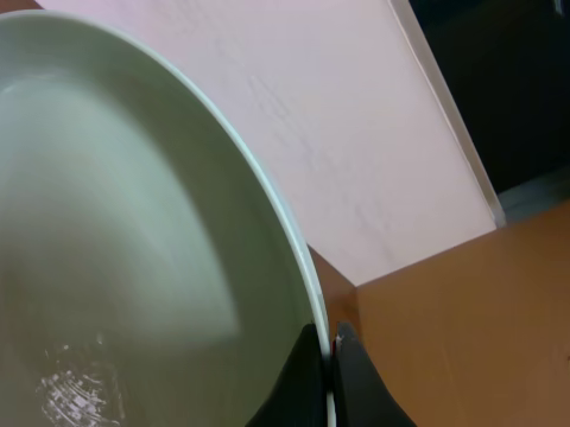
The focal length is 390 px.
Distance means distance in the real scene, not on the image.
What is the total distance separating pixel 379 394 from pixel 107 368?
11.2 cm

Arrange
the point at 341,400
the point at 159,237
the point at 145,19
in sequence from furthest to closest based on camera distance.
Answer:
1. the point at 145,19
2. the point at 159,237
3. the point at 341,400

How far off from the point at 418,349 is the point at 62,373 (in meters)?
0.719

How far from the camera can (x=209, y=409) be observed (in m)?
0.127

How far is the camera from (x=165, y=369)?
0.429 ft

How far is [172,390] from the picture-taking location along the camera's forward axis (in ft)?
0.430

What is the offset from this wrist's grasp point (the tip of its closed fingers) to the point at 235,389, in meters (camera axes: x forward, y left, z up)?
(0.028, 0.023, -0.021)

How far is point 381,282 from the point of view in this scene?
35.17 inches

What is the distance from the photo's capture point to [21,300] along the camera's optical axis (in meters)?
0.147

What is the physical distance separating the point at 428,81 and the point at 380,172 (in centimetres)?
18.3

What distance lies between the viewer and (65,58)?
0.384 feet

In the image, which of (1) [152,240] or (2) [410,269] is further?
(2) [410,269]

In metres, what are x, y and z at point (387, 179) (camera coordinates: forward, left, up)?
(0.719, -0.196, 0.064)

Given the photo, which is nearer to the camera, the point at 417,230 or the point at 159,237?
the point at 159,237

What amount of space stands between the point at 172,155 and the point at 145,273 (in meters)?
0.039

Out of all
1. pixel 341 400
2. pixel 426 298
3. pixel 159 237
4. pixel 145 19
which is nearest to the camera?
pixel 341 400

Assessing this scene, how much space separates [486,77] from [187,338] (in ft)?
2.560

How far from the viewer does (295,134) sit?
0.649m

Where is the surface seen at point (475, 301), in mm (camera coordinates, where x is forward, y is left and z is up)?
(724, -374, -174)

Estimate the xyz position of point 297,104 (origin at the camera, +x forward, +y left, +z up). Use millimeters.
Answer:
(611, -21, 173)

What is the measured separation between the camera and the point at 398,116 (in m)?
0.631

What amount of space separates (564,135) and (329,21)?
0.626 m

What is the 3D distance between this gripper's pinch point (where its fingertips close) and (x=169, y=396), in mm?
65

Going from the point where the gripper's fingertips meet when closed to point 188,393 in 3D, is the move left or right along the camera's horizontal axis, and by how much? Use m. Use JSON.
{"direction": "left", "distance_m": 0.039}

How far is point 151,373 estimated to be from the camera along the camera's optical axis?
13.3 centimetres

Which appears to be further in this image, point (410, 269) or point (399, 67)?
point (410, 269)

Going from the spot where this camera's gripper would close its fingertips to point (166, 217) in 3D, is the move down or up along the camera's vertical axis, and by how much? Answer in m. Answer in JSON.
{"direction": "up", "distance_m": 0.033}
